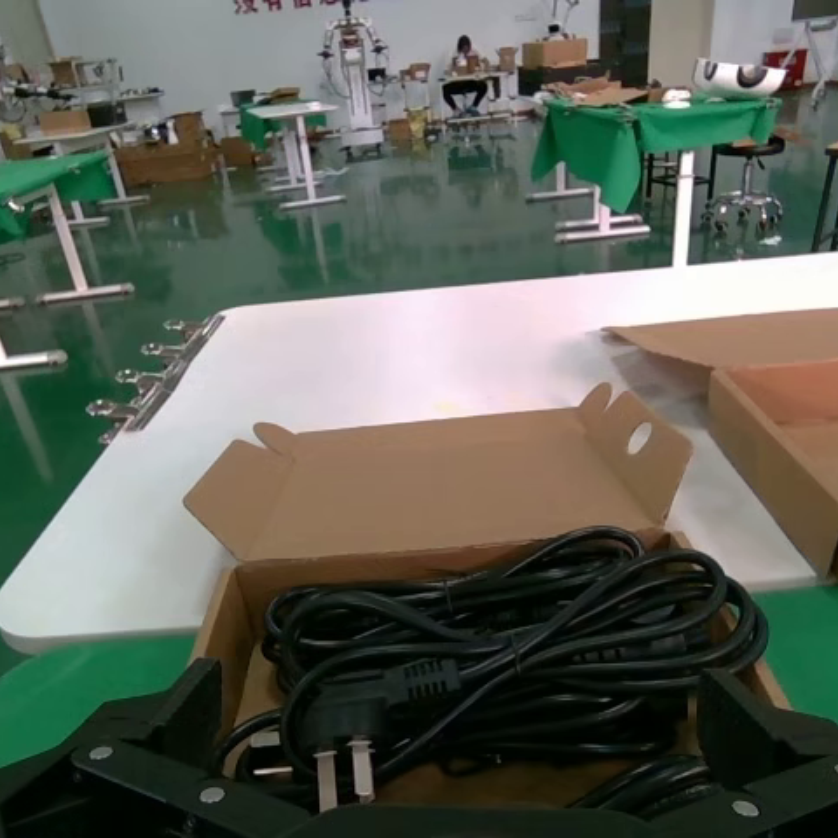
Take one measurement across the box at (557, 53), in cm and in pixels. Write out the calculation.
True span: about 41.3 cm
Endpoints: (522, 53), (587, 53)
Apparent span = 587 - 522 = 65 px
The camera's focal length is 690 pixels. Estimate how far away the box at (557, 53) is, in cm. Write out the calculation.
Depth = focal length * true span / apparent span = 690 * 41.3 / 65 = 438.4 cm
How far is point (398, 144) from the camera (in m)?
7.227
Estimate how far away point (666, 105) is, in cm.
263.6
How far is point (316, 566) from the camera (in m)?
0.373
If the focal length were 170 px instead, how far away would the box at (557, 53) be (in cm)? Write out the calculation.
Depth = focal length * true span / apparent span = 170 * 41.3 / 65 = 108.0 cm
